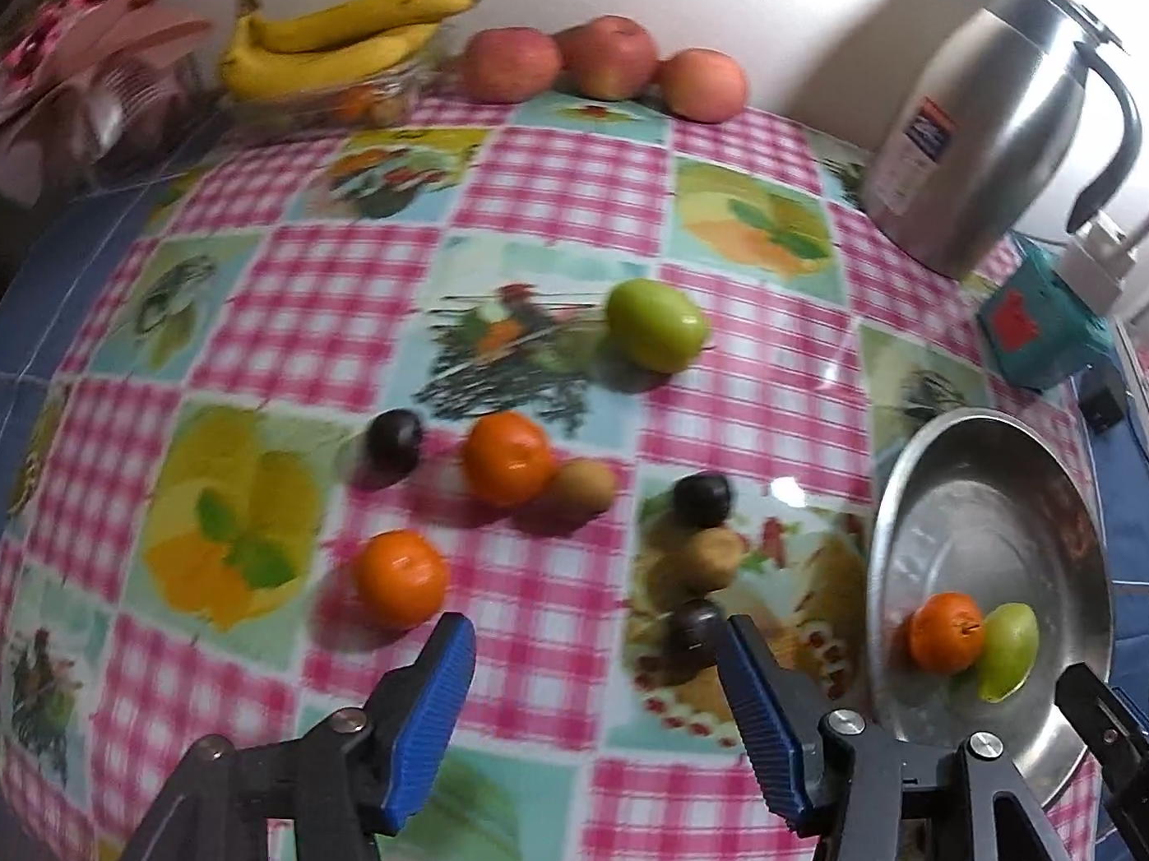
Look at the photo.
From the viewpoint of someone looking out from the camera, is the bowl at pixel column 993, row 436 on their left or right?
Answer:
right
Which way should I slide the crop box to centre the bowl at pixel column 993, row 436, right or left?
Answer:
right
